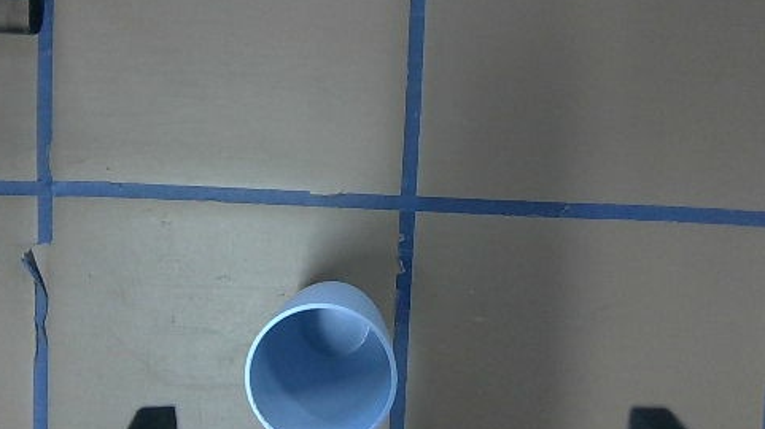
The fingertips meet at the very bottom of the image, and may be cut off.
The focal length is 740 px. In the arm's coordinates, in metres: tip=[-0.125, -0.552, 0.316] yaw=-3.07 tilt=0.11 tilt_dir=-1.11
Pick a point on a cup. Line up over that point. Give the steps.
Cup: pixel (320, 371)
Going straight down, the gripper lands at: (383, 240)
Offset right in the image ≈ -0.043 m
Offset up in the image ≈ -0.081 m
Image right, in the arm's axes = (cos(yaw), sin(yaw)) = (cos(-3.07), sin(-3.07)) = (-0.997, -0.072)
Image up, in the arm's axes = (-sin(yaw), cos(yaw)) = (0.072, -0.997)
Move = offset right × image right + offset up × image up = -0.043 × (-0.997, -0.072) + (-0.081) × (0.072, -0.997) = (0.037, 0.084) m
New position = tip + move = (-0.125, -0.552) + (0.037, 0.084) = (-0.088, -0.468) m
Length of the move = √(0.037² + 0.084²) = 0.092 m
Lined up before the move (within 0.02 m)? 0.092 ≥ 0.02, so no
